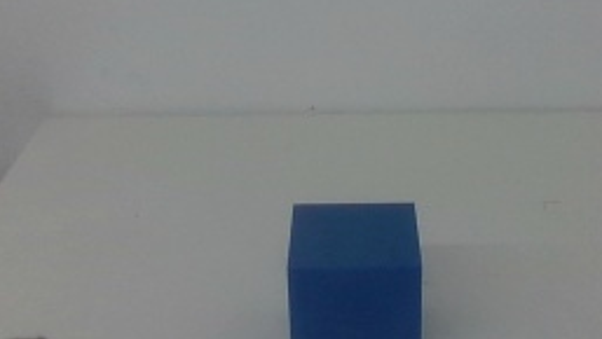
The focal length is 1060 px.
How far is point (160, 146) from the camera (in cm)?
62.7
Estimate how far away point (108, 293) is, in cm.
48.4
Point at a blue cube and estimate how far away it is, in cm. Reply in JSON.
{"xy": [352, 239], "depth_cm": 41.8}
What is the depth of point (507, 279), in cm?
48.7
